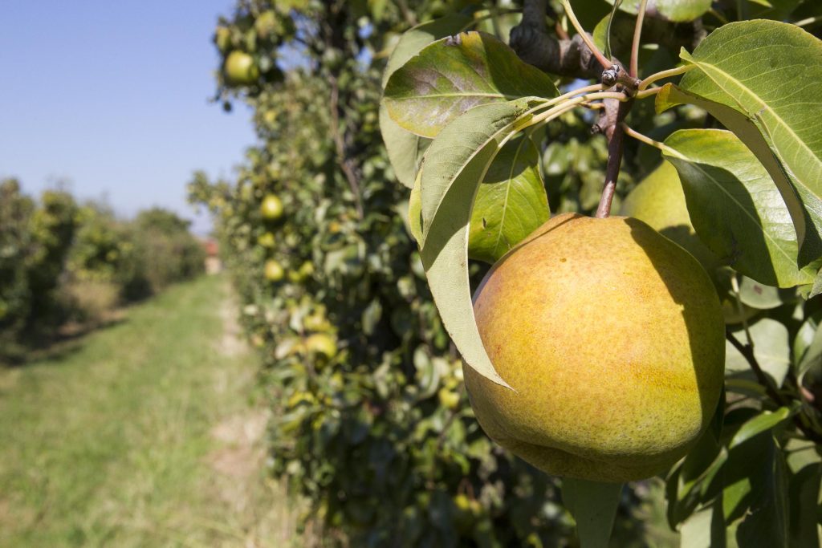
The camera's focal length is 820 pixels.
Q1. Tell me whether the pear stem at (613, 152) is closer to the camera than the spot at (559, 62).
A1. yep

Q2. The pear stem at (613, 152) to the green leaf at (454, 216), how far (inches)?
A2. 2.5 inches

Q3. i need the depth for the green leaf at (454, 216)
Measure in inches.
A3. 9.2 inches

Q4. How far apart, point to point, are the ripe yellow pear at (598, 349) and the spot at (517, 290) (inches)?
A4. 1.3 inches

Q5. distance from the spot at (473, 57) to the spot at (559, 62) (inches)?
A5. 1.9 inches

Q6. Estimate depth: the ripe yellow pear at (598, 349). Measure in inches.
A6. 9.5 inches

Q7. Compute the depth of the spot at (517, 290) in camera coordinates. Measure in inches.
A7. 10.2 inches

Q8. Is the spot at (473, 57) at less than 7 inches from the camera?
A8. nope

